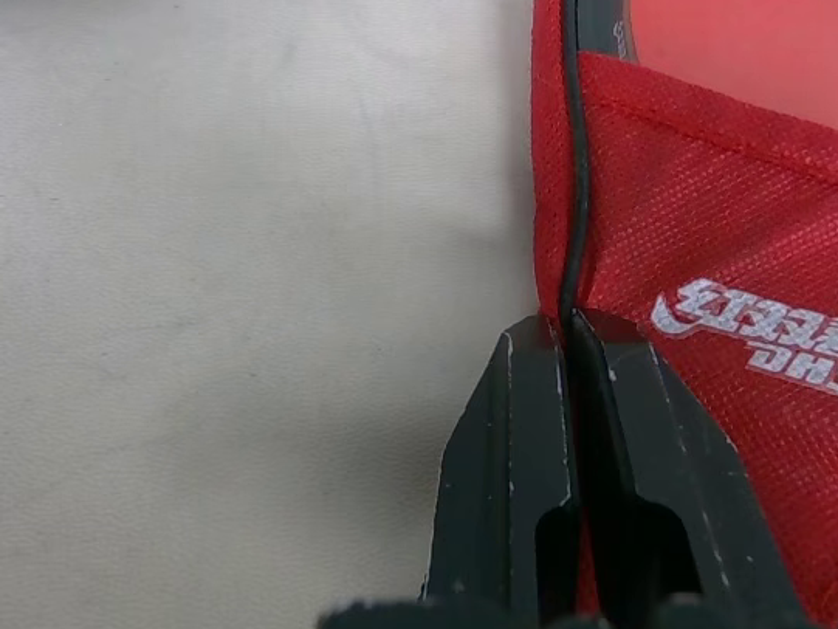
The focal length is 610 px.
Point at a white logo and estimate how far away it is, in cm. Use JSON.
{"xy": [831, 355], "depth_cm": 9.4}
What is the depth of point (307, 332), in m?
0.101
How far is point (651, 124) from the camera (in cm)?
10.4
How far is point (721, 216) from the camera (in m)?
0.101
